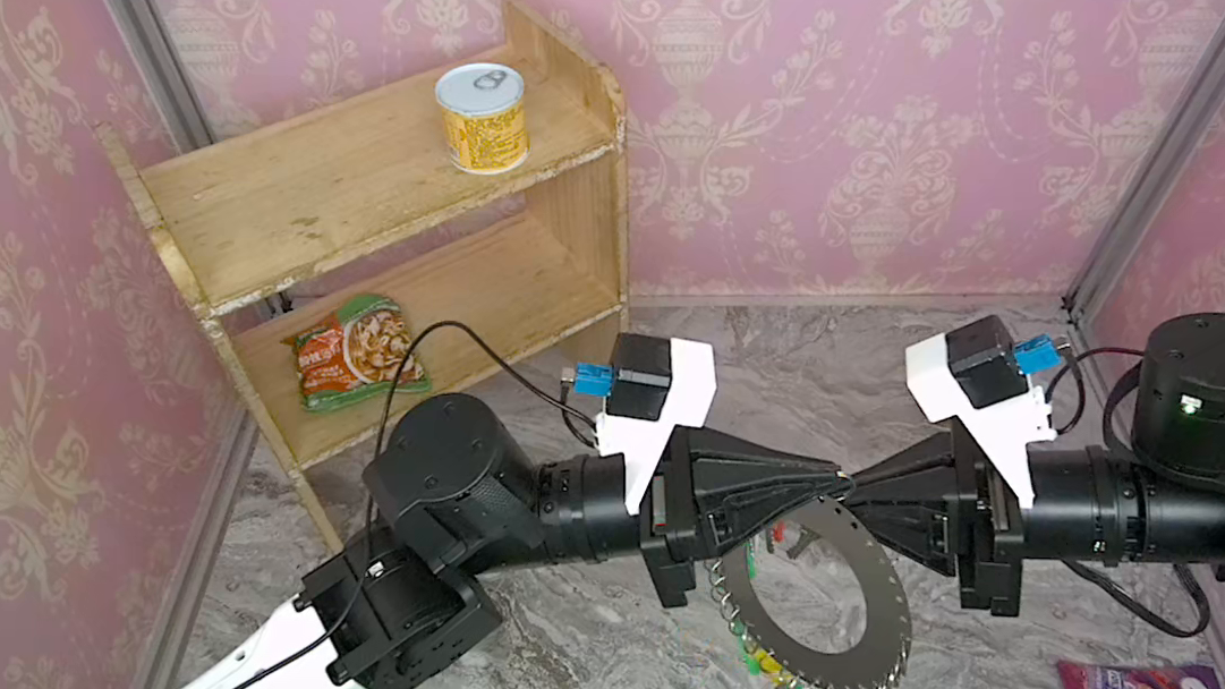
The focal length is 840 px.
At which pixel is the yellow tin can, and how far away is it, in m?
(484, 109), 0.704 m
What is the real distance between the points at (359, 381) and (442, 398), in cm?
48.8
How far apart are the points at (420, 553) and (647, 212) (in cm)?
81.6
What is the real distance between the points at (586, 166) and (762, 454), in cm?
41.9
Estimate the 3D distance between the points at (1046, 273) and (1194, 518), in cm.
93.8
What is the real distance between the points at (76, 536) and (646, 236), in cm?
75.7
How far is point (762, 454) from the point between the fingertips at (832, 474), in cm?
4.0
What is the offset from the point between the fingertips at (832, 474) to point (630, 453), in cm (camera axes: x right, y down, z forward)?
-10.7, -1.1, 0.2
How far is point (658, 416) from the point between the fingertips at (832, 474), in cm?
11.5
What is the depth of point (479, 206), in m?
0.73
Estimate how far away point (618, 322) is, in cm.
96.5
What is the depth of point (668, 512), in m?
0.41
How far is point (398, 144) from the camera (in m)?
0.77
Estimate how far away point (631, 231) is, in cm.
117.1
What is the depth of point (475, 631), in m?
0.45
